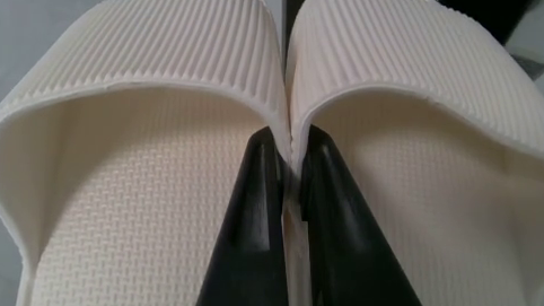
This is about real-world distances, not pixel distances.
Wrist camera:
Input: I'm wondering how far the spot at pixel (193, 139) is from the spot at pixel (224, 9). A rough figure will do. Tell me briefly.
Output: About 3 inches apart.
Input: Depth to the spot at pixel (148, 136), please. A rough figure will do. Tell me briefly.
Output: Around 8 inches.
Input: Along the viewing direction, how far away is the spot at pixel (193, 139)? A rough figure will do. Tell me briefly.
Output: About 8 inches.
